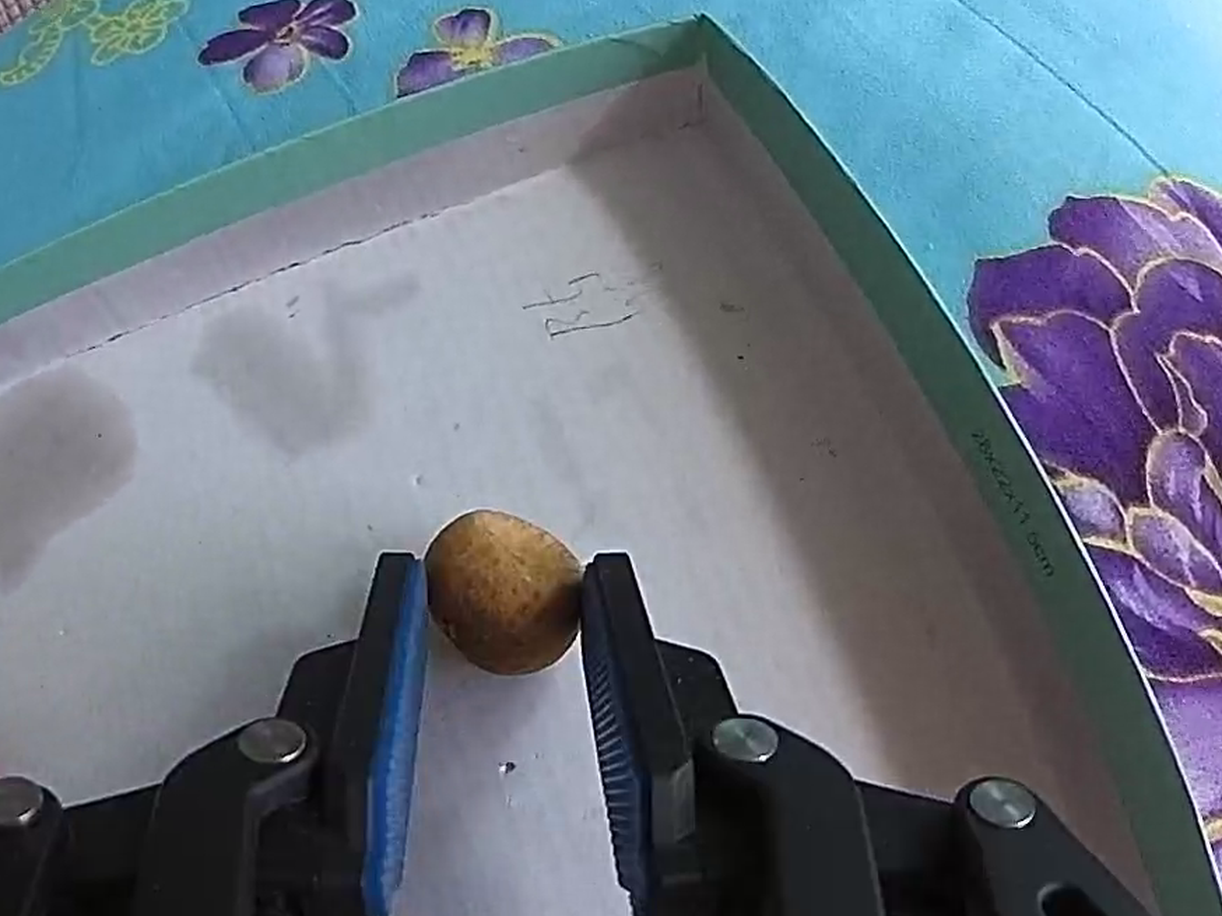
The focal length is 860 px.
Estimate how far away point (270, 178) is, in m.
0.170
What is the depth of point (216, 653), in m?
0.146
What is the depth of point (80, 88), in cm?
24.2
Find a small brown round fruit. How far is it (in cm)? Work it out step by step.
Position in the image: (501, 582)
Opposite edges: (499, 673), (505, 513)
Size in pixels = sqrt((505 - 499)^2 + (673 - 513)^2) = 160 px
Physical size: about 2.4 cm
Depth = focal length * physical size / size in pixels = 860 * 2.4 / 160 = 12.9 cm
